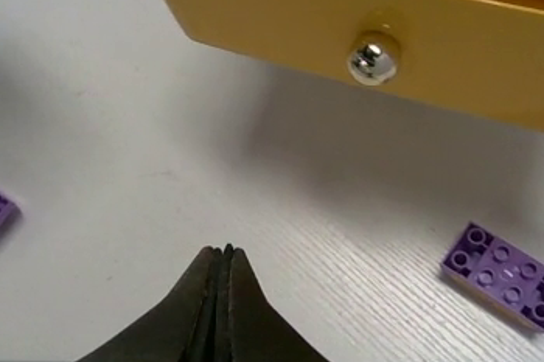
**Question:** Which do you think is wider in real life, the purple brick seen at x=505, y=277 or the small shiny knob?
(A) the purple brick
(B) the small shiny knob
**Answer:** (A) the purple brick

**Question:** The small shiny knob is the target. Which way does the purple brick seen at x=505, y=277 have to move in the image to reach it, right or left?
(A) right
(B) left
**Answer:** (B) left

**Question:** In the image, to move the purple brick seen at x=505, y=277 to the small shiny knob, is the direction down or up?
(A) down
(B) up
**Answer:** (B) up

